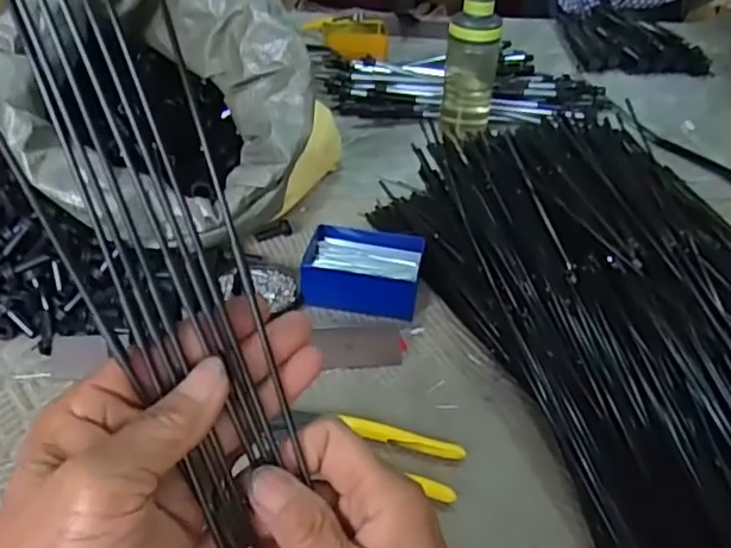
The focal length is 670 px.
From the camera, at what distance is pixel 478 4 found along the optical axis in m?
0.885

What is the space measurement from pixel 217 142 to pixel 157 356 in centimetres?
58.7

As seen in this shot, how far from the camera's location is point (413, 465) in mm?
494

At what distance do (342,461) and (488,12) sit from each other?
775mm

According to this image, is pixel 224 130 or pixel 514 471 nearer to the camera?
pixel 514 471

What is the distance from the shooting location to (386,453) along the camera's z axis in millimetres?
499

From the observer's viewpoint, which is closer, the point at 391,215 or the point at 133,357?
the point at 133,357

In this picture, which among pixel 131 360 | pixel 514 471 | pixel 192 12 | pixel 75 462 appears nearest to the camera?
pixel 75 462

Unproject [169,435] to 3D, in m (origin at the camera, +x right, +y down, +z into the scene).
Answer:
(-0.062, 0.051, 0.212)

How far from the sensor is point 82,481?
191 millimetres

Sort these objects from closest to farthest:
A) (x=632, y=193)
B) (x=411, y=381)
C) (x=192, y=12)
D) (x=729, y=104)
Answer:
(x=411, y=381) < (x=632, y=193) < (x=192, y=12) < (x=729, y=104)

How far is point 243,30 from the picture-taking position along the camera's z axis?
27.46 inches

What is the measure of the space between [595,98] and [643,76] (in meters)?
0.269

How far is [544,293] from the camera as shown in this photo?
0.578 m

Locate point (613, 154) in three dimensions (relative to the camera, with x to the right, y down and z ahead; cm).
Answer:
(26.1, -12.6, 69.9)

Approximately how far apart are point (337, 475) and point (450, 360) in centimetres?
35.1

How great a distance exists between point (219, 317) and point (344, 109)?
83.5 centimetres

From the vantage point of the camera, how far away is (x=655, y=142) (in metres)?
1.020

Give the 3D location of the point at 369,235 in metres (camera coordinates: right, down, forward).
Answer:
(0.004, -0.039, 0.671)

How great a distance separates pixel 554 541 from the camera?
1.449 ft

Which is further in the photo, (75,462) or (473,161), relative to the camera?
(473,161)

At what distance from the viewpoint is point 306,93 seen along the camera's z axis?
2.238 feet

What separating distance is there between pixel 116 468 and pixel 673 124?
108.1 centimetres
